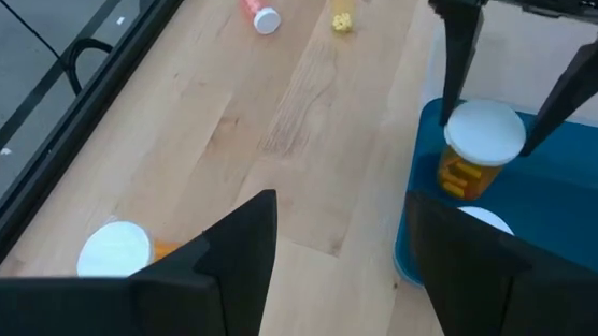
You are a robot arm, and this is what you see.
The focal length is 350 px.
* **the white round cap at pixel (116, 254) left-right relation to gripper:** left
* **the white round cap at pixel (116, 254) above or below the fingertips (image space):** below
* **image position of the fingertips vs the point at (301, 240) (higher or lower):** higher
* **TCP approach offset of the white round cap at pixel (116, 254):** 76 mm
